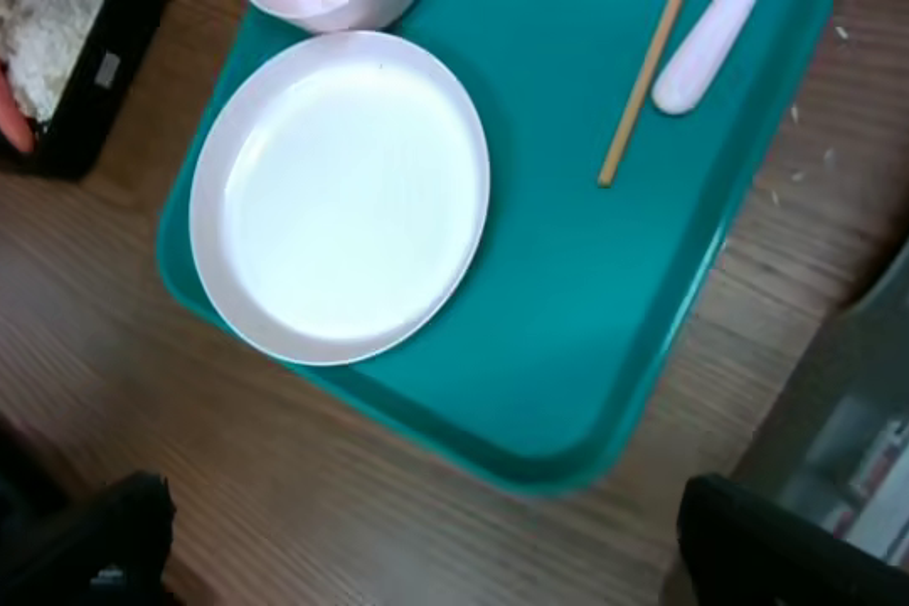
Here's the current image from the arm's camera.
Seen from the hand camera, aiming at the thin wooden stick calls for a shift up.
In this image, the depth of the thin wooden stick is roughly 263 mm.
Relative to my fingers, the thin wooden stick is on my right.
